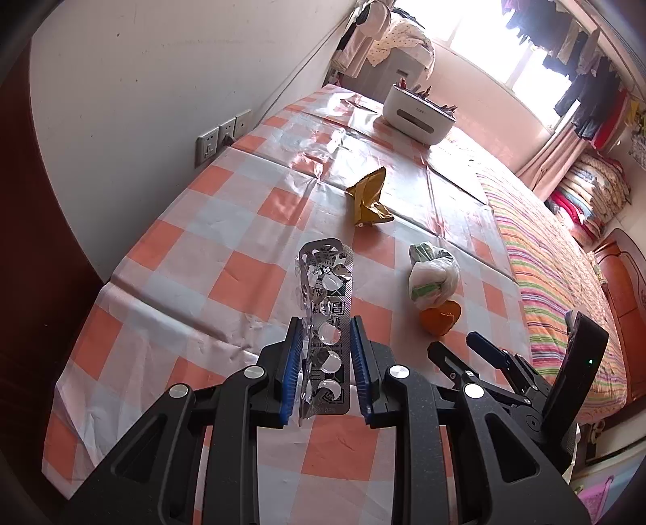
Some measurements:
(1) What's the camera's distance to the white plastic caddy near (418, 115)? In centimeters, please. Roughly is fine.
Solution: roughly 54 cm
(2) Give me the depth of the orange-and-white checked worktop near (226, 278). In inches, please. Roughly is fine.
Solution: roughly 8 in
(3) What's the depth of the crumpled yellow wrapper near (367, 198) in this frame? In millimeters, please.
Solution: roughly 293 mm
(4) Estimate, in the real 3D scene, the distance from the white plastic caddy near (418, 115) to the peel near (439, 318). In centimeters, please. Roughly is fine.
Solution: roughly 57 cm
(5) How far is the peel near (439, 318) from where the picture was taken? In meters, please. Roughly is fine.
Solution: roughly 0.22 m
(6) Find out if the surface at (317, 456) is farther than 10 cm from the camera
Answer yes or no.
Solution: yes
